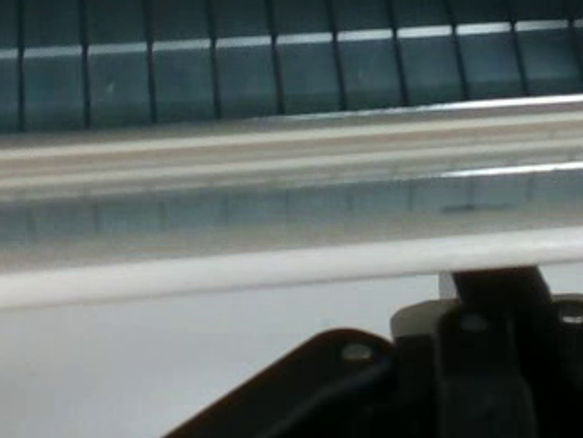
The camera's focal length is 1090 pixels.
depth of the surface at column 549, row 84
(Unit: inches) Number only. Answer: 16.6
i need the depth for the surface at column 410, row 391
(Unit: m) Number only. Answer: 0.142
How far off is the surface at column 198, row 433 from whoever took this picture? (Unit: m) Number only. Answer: 0.125
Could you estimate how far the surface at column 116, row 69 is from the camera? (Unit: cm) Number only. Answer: 42.0
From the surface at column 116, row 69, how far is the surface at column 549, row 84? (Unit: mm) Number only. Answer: 167
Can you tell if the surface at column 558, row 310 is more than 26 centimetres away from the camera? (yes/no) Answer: No
